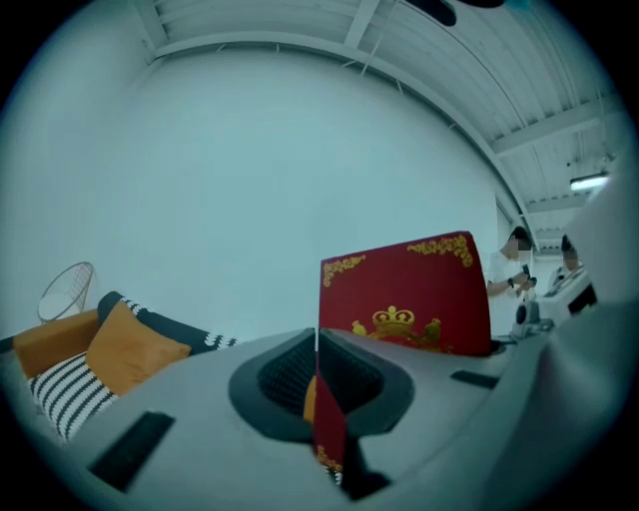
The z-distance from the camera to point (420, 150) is eight hundred seven millimetres.
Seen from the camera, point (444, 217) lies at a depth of eight hundred thirty millimetres.
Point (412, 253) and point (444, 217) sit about one thousand sixty-seven millimetres from each other.
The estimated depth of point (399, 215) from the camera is seven hundred forty-four millimetres.
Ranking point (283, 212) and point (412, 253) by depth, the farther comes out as point (283, 212).
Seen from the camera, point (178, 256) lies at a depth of five hundred sixteen millimetres.
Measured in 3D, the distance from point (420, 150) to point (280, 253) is one thousand one hundred fifty-six millimetres.
